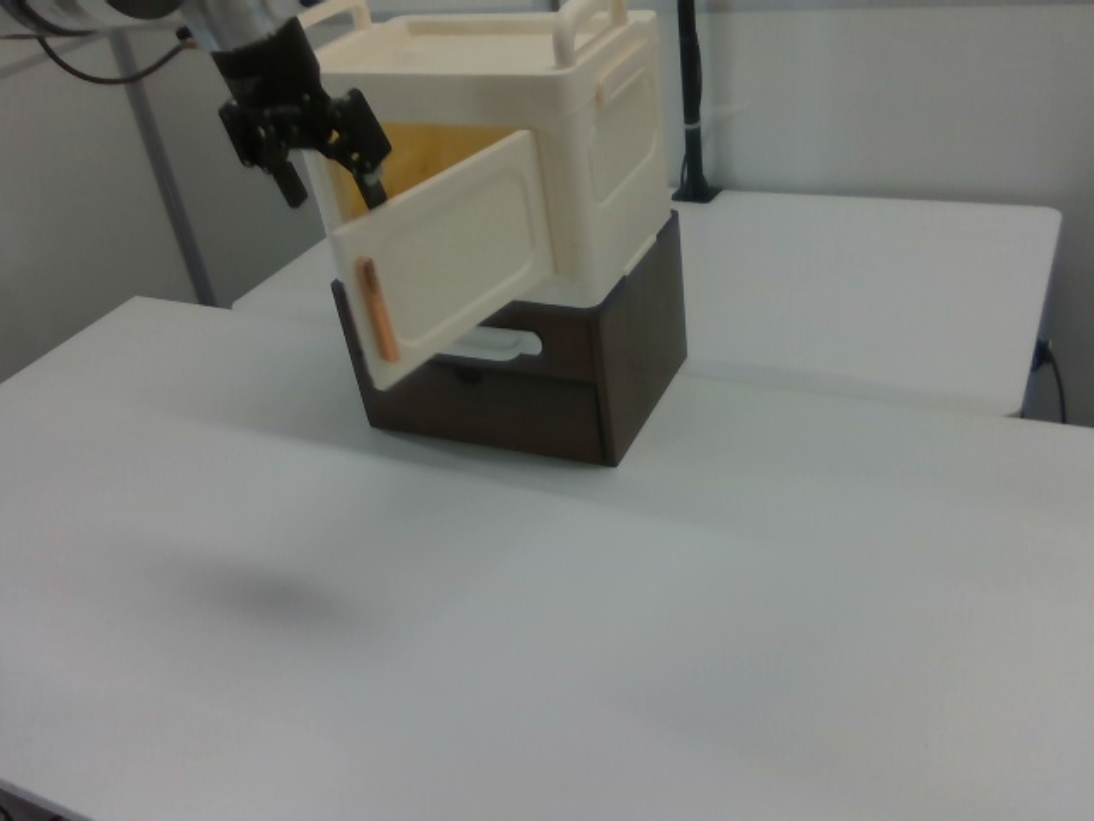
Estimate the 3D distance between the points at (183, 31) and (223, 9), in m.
0.056
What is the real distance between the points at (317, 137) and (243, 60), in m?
0.085
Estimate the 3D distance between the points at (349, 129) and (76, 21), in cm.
21.2
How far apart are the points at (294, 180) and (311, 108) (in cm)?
11.3
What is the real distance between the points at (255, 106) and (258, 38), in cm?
5.4
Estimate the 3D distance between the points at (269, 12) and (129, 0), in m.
0.127
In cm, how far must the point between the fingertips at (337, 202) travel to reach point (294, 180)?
4.8
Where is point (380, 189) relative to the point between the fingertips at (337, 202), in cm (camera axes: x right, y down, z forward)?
4.4, -0.5, -3.4
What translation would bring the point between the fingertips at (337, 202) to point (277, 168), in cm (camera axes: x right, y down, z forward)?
-5.2, -2.9, -0.8
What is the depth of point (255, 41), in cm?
80.0
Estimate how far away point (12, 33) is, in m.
0.731
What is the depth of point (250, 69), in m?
0.806
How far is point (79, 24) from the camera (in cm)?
71.0
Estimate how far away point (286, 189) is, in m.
0.934
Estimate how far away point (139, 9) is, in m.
0.687
